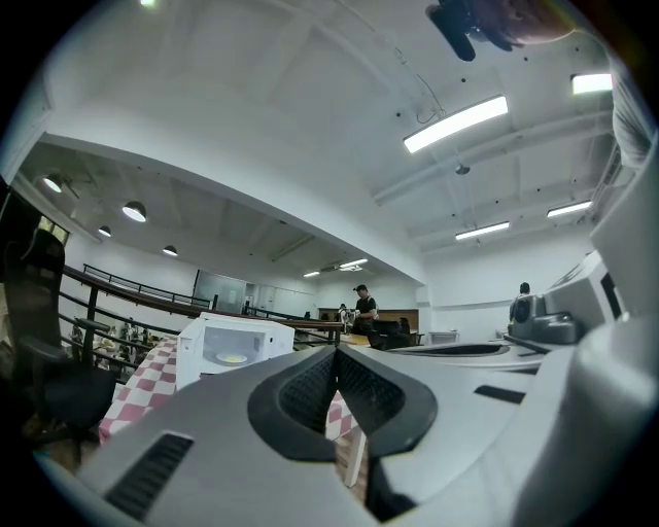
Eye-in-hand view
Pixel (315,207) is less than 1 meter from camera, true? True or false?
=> false
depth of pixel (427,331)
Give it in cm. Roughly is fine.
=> Roughly 402 centimeters.
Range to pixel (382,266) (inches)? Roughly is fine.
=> It's 121 inches away.
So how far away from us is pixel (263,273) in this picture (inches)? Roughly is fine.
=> It's about 241 inches away.
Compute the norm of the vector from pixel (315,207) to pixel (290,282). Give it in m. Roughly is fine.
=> Roughly 4.59 meters.
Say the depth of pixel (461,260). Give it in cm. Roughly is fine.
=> Somewhere near 377 centimeters.
